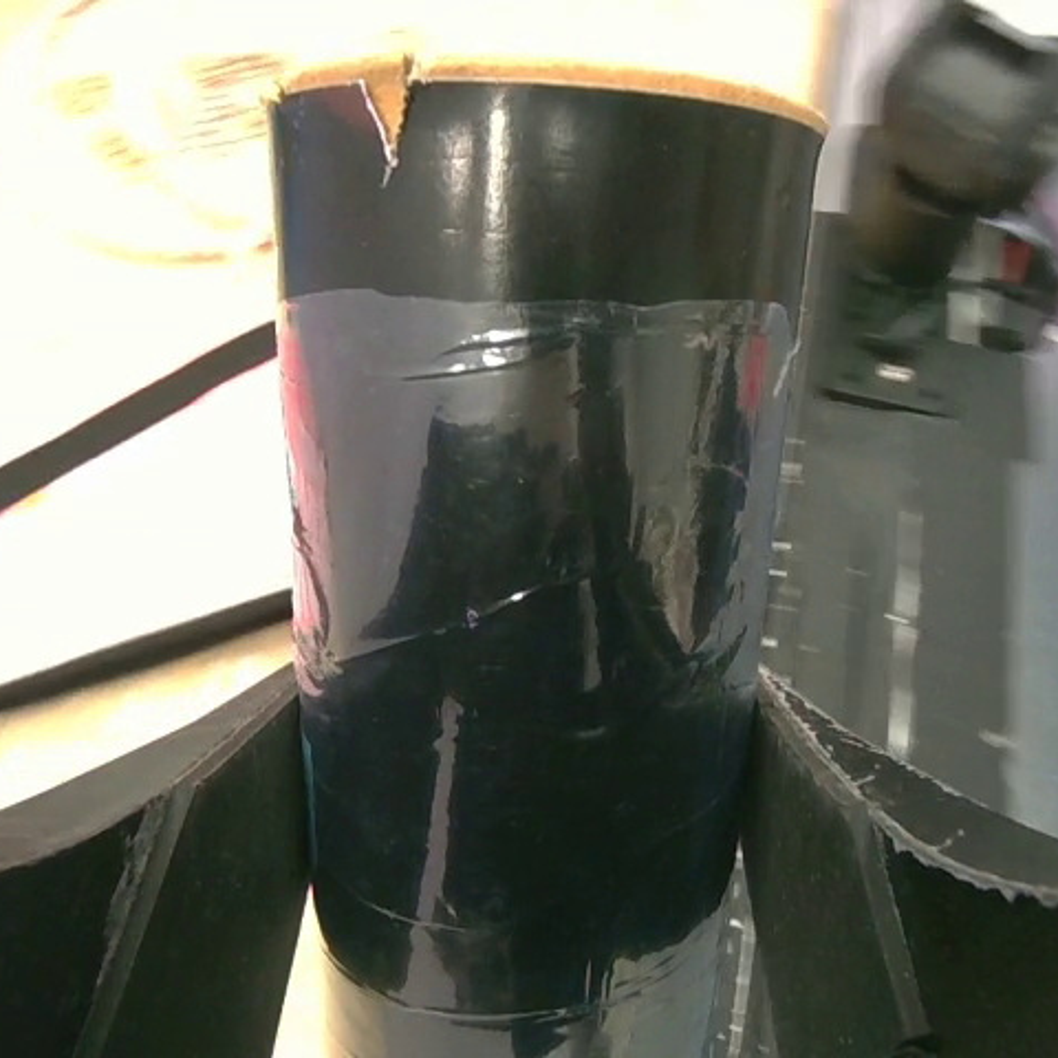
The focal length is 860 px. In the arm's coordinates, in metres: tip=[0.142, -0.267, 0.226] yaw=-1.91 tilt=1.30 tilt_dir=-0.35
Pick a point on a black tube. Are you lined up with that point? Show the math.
Black tube: at (545, 281)
Spot straight below the gripper: (533, 678)
Offset right in the picture ≈ 0.002 m
Offset up in the picture ≈ 0.012 m
Picture right, in the arm's axes = (cos(yaw), sin(yaw)) = (cos(-1.91), sin(-1.91)) = (-0.333, -0.943)
Picture up, in the arm's axes = (-sin(yaw), cos(yaw)) = (0.943, -0.333)
Move = offset right * picture right + offset up * picture up = 0.002 * (-0.333, -0.943) + 0.012 * (0.943, -0.333) = (0.011, -0.006) m
New position = tip + move = (0.142, -0.267) + (0.011, -0.006) = (0.153, -0.273) m
Distance to move = sqrt(0.011^2 + (-0.006)^2) = 0.013 m
Lined up (within 0.02 m)? 0.013 < 0.02, so yes
